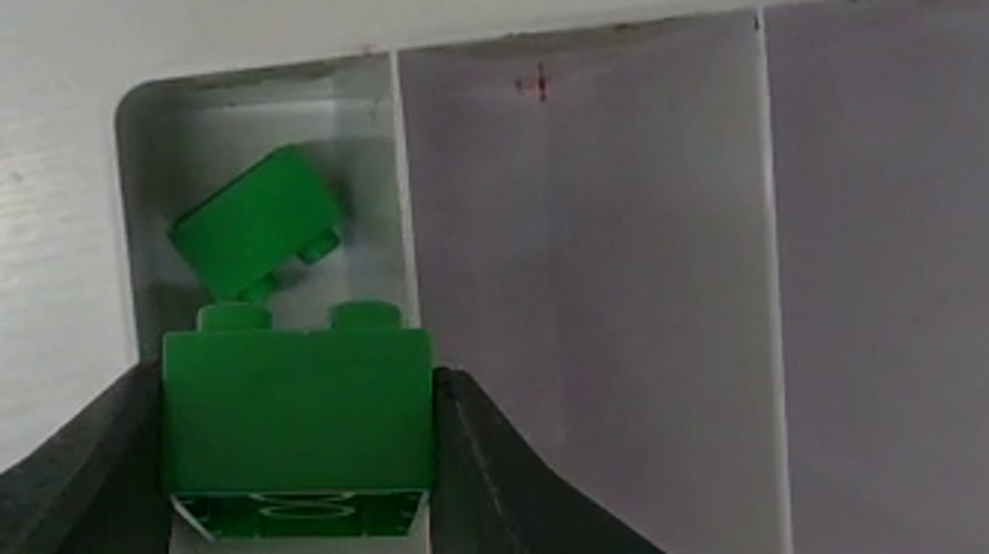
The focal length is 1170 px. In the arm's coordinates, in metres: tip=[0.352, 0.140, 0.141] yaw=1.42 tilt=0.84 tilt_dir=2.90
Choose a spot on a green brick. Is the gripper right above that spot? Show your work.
Green brick: pixel (294, 422)
Spot straight below the gripper: (300, 398)
Offset right in the image ~ -0.001 m
Offset up in the image ~ -0.001 m
Image right, in the arm's axes = (cos(yaw), sin(yaw)) = (cos(1.42), sin(1.42)) = (0.150, 0.989)
Image up, in the arm's axes = (-sin(yaw), cos(yaw)) = (-0.989, 0.150)
Move = offset right * image right + offset up * image up = -0.001 * (0.150, 0.989) + (-0.001) * (-0.989, 0.150) = (0.001, -0.001) m
Target = tip + move = (0.352, 0.140) + (0.001, -0.001) = (0.353, 0.139) m
Length of the move = sqrt(0.001**2 + (-0.001)**2) = 0.001 m
Lined up (within 0.02 m)? 0.001 < 0.02, so yes
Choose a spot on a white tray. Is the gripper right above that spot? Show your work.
White tray: pixel (765, 288)
Spot straight below the gripper: (300, 398)
Offset right in the image ~ 0.069 m
Offset up in the image ~ 0.013 m
Image right, in the arm's axes = (cos(yaw), sin(yaw)) = (cos(1.42), sin(1.42)) = (0.150, 0.989)
Image up, in the arm's axes = (-sin(yaw), cos(yaw)) = (-0.989, 0.150)
Move = offset right * image right + offset up * image up = 0.069 * (0.150, 0.989) + 0.013 * (-0.989, 0.150) = (-0.003, 0.070) m
Target = tip + move = (0.352, 0.140) + (-0.003, 0.070) = (0.349, 0.210) m
Length of the move = sqrt((-0.003)**2 + 0.070**2) = 0.070 m
Lined up (within 0.02 m)? 0.070 >= 0.02, so no
